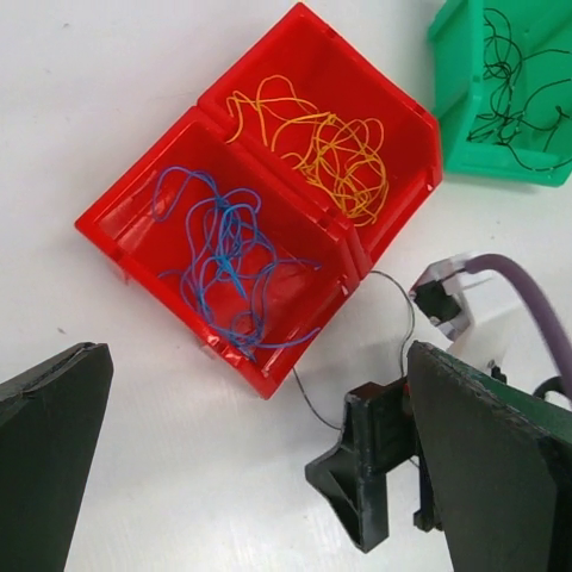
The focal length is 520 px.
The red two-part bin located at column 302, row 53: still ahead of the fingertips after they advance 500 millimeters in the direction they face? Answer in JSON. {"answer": false}
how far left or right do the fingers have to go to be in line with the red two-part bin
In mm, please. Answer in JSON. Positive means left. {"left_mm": -31}
